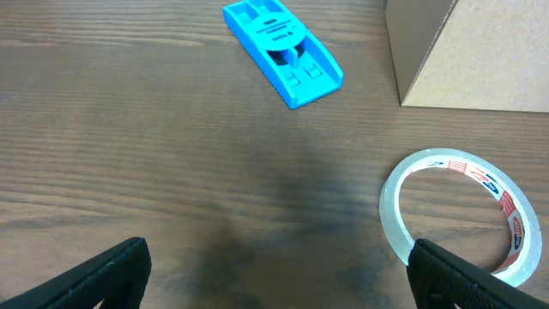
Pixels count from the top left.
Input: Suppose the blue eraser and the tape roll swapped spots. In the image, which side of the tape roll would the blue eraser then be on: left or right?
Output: Right
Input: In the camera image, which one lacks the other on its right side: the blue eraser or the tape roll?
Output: The tape roll
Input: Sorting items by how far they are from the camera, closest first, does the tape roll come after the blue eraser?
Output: No
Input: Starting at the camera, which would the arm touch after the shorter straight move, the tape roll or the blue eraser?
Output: The tape roll
